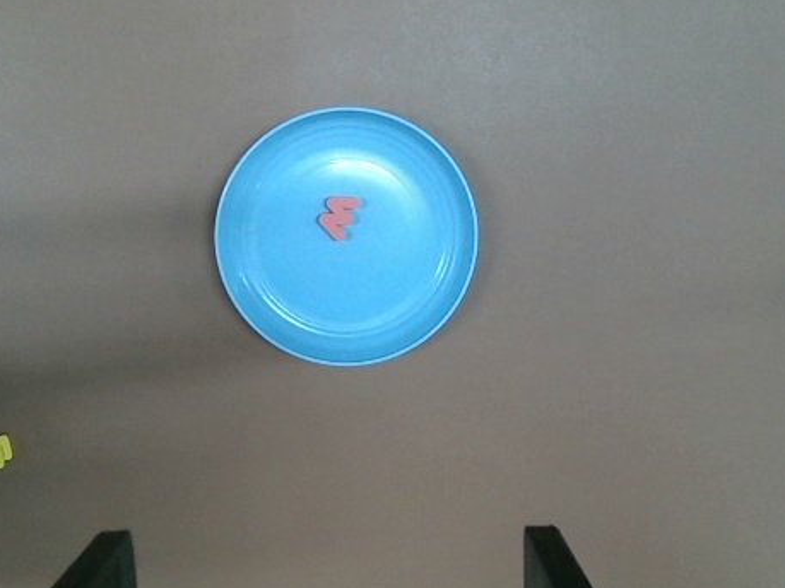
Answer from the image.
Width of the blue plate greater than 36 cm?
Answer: no
